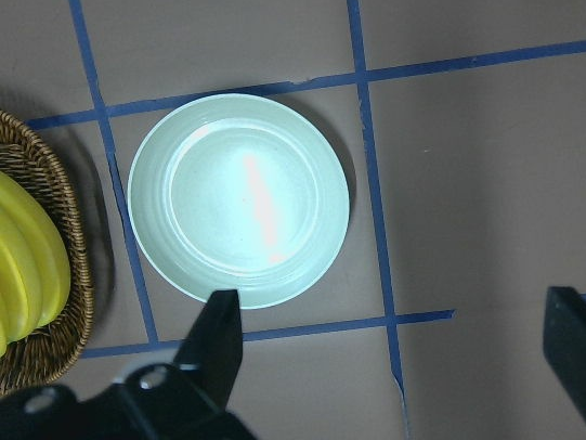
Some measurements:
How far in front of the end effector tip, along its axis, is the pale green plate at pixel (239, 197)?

~30.4 centimeters.

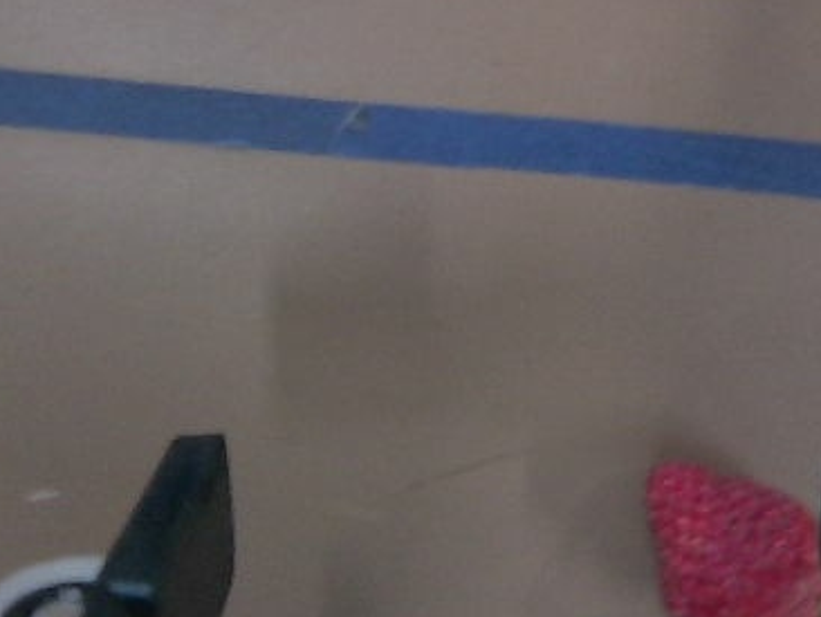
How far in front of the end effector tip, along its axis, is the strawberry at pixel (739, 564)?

~1.3 centimeters.

